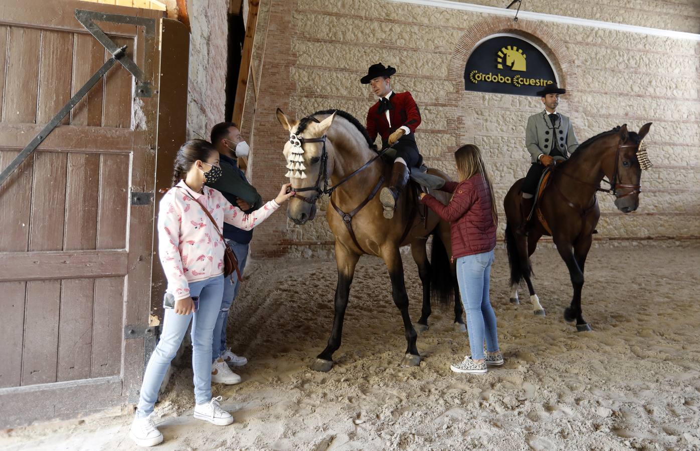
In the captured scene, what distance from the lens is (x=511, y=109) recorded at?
9656 mm

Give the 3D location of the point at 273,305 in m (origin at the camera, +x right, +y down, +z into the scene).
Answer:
(-0.91, 0.96, 4.73)

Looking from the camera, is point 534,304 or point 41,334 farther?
point 534,304

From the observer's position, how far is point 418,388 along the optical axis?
2.58 m

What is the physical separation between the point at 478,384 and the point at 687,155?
38.2 ft

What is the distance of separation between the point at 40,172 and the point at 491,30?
1012 cm

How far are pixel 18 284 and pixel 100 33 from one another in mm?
1452

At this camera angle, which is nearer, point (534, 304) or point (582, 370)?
point (582, 370)

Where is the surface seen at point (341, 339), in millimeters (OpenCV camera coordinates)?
(-73, 1011, 3508)

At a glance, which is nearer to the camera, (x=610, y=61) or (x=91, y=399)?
(x=91, y=399)

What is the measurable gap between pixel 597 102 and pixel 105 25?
11034 millimetres

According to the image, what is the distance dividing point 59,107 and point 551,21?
11060mm

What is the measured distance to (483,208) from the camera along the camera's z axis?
2.71 m

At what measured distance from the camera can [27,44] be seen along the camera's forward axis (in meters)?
2.15

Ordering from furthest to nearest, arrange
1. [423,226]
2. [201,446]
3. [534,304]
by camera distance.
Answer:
[534,304] > [423,226] > [201,446]

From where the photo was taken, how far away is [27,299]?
2152 mm

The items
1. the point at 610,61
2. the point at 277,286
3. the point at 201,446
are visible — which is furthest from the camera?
the point at 610,61

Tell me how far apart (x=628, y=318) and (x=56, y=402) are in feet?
16.2

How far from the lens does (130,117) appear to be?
233cm

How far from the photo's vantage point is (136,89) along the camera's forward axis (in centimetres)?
232

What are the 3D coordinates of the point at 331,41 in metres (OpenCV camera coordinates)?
(-0.41, -4.10, 8.82)

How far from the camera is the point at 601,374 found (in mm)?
2775

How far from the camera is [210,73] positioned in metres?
3.54
